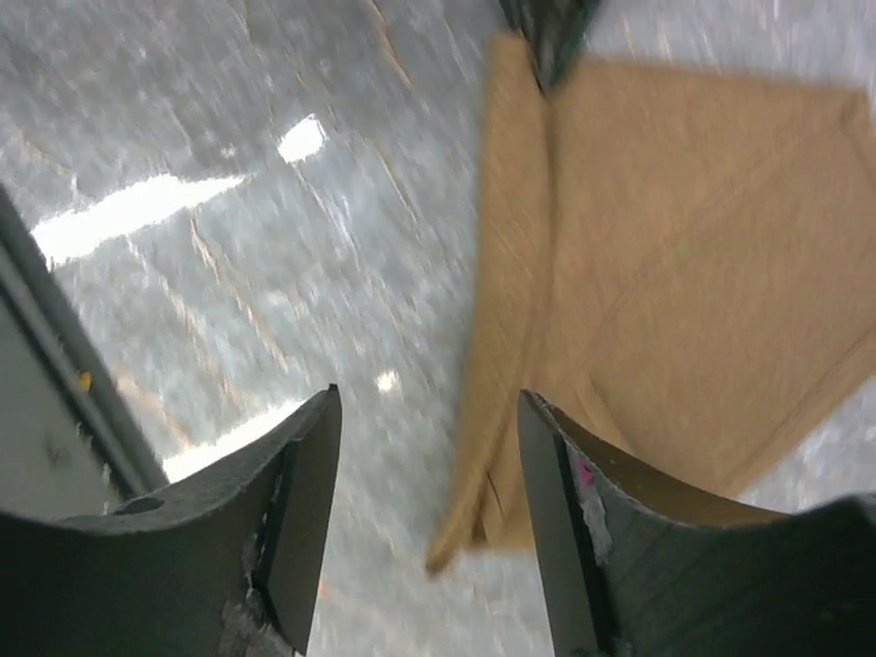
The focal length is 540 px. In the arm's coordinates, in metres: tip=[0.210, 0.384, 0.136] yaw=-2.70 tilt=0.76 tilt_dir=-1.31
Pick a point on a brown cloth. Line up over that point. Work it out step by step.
Brown cloth: at (676, 279)
Spot straight below the gripper: (390, 343)
Offset right in the picture ≈ 0.155 m
Offset up in the picture ≈ 0.031 m
Picture right, in the arm's axes = (cos(yaw), sin(yaw)) = (cos(-2.70), sin(-2.70)) = (-0.904, -0.427)
Picture up, in the arm's axes = (-sin(yaw), cos(yaw)) = (0.427, -0.904)
Move = offset right · picture right + offset up · picture up = 0.155 · (-0.904, -0.427) + 0.031 · (0.427, -0.904) = (-0.127, -0.094) m
New position = tip + move = (0.210, 0.384) + (-0.127, -0.094) = (0.083, 0.290) m
Length of the move = √((-0.127)² + (-0.094)²) = 0.158 m
Already lined up (within 0.02 m)? 0.158 ≥ 0.02, so no
